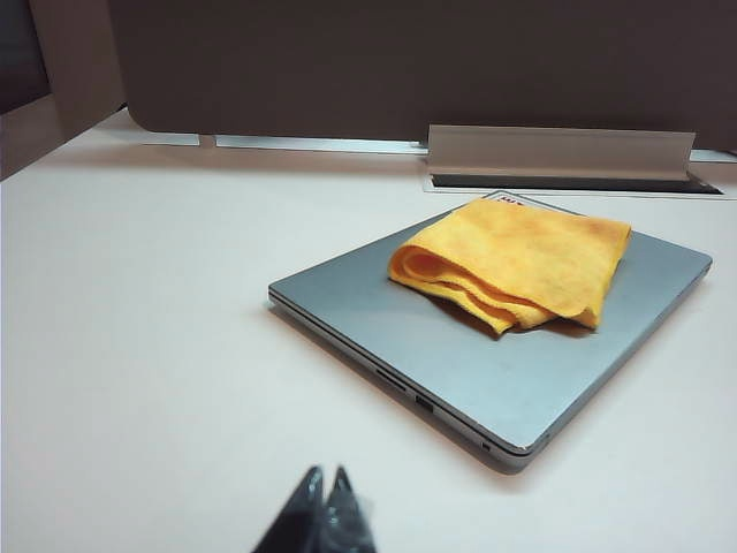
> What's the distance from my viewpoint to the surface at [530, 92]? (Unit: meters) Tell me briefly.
From where the picture was taken, the surface at [530, 92] is about 0.711 meters away.
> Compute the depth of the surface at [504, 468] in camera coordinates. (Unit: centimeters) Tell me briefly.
The camera is separated from the surface at [504, 468] by 28.4 centimeters.
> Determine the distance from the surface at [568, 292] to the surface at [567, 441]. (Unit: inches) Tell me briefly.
A string stretched from the surface at [568, 292] to the surface at [567, 441] would measure 4.4 inches.
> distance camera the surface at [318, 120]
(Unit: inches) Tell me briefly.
From the lens, the surface at [318, 120] is about 29.0 inches away.
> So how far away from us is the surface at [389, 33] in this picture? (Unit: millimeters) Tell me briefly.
Relative to the camera, the surface at [389, 33] sits at a depth of 670 millimeters.
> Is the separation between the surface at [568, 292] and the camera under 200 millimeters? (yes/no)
No.
